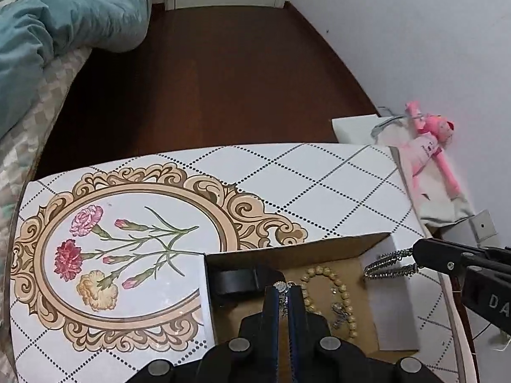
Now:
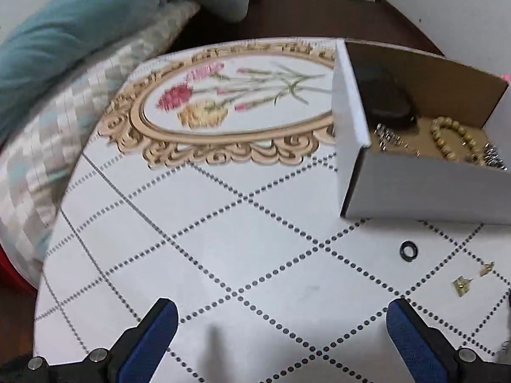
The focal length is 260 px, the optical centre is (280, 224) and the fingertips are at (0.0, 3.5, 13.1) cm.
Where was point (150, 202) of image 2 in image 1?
[89, 380]
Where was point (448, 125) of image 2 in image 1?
[319, 273]
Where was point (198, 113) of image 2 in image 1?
[93, 290]
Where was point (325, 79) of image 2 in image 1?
[200, 233]
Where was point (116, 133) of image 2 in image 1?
[32, 300]
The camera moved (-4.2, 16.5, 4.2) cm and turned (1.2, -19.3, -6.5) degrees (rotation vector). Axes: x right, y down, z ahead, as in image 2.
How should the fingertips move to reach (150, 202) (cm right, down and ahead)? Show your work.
In image 1: (89, 380)
Lens distortion: too large to triangulate
Depth by eye ≈ 18.9 cm
Right of the camera ≈ -10.5 cm
Down from the camera ≈ -1.8 cm
From the fingertips = (right, down, depth) − fingertips = (-10.5, -1.8, 18.9) − (0.0, 3.5, 13.1) = (-10.5, -5.3, 5.8) cm
Is that point where the fingertips would close? no
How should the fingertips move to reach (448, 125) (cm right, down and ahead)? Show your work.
In image 1: (319, 273)
Lens distortion: too large to triangulate
Depth by eye ≈ 20.1 cm
Right of the camera ≈ 16.3 cm
Down from the camera ≈ -9.7 cm
From the fingertips = (right, down, depth) − fingertips = (16.3, -9.7, 20.1) − (0.0, 3.5, 13.1) = (16.3, -13.2, 7.0) cm
Is that point where the fingertips would close? no
